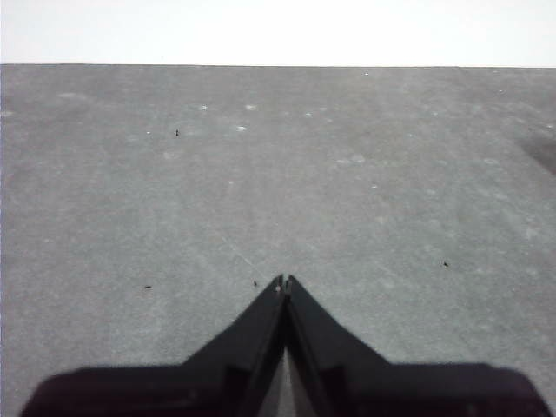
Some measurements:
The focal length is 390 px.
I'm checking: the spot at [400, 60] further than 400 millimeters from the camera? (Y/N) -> Y
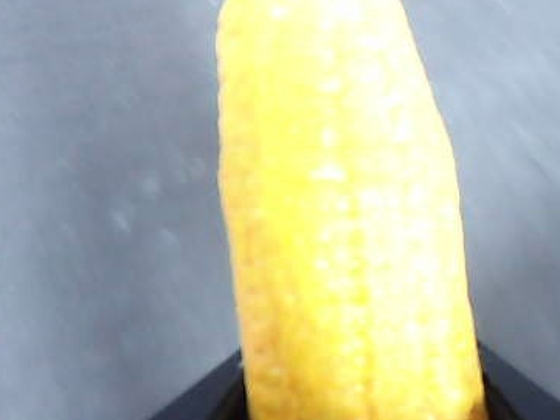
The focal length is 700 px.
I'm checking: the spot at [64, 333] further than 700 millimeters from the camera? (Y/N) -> N
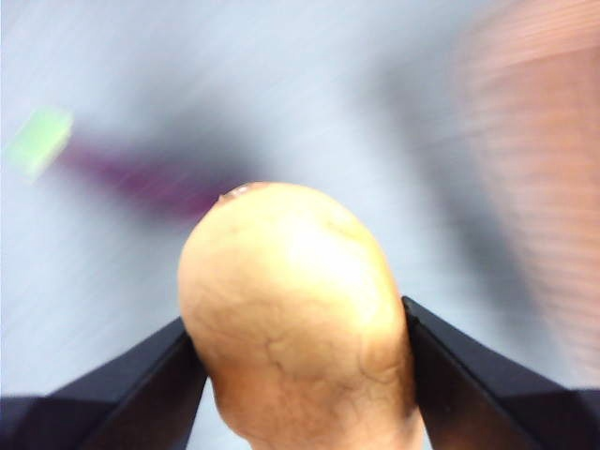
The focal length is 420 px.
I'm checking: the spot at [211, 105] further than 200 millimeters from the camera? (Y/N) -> Y
